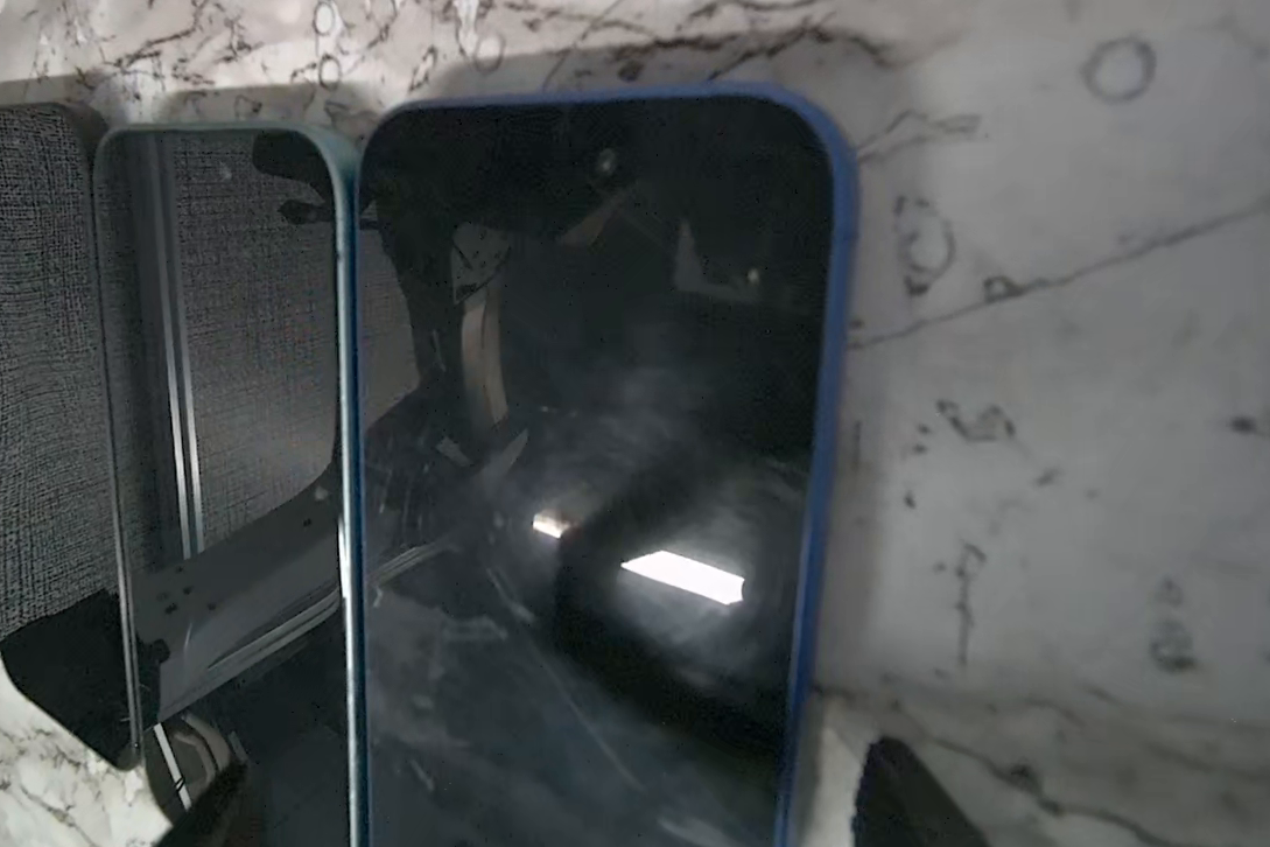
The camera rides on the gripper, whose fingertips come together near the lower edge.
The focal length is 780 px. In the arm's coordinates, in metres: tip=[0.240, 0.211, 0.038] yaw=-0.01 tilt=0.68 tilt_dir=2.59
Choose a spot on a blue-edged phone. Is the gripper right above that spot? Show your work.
Blue-edged phone: at (607, 245)
Going straight down, the gripper lands at: (585, 735)
Offset right in the image ≈ 0.003 m
Offset up in the image ≈ 0.063 m
Image right, in the arm's axes = (cos(yaw), sin(yaw)) = (cos(-0.01), sin(-0.01)) = (1.000, -0.010)
Image up, in the arm's axes = (-sin(yaw), cos(yaw)) = (0.010, 1.000)
Move = offset right × image right + offset up × image up = 0.003 × (1.000, -0.010) + 0.063 × (0.010, 1.000) = (0.004, 0.063) m
Target = tip + move = (0.240, 0.211) + (0.004, 0.063) = (0.244, 0.274) m
Length of the move = √(0.004² + 0.063²) = 0.063 m
Lined up (within 0.02 m)? 0.063 ≥ 0.02, so no
